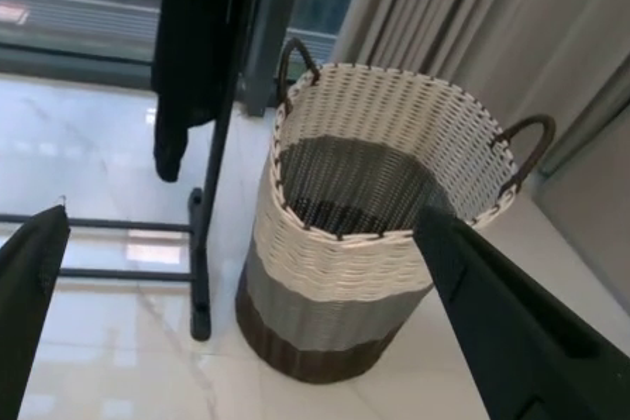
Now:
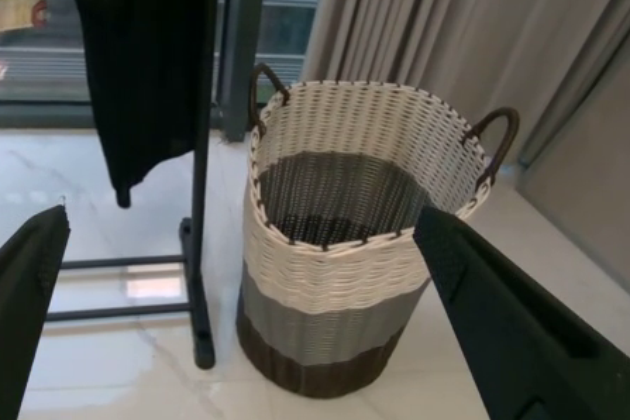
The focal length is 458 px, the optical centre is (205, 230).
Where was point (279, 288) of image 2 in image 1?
[287, 271]
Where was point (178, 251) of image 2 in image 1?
[185, 221]
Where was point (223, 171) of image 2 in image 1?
[239, 144]
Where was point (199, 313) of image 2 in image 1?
[200, 285]
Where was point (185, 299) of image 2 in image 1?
[187, 269]
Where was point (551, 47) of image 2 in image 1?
[594, 55]
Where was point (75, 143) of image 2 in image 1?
[92, 98]
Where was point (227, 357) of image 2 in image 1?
[222, 331]
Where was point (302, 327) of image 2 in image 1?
[304, 313]
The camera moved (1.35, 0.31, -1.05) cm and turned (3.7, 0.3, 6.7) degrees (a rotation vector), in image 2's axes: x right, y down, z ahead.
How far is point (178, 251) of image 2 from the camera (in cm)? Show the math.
In image 1: (185, 221)
Lens distortion: small
With the camera's turn undone = (185, 221) rotated by (-3.7, -0.3, -6.7) degrees = (183, 253)
Shift in x = 183 - 178 = 5 px, too small to triangulate
Estimated depth ≈ 111.9 cm
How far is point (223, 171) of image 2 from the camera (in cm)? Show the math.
In image 1: (239, 144)
Lens distortion: small
With the camera's turn undone = (239, 144) rotated by (-3.7, -0.3, -6.7) degrees = (228, 171)
Shift in x = 228 - 223 = 5 px, too small to triangulate
Estimated depth ≈ 139.1 cm
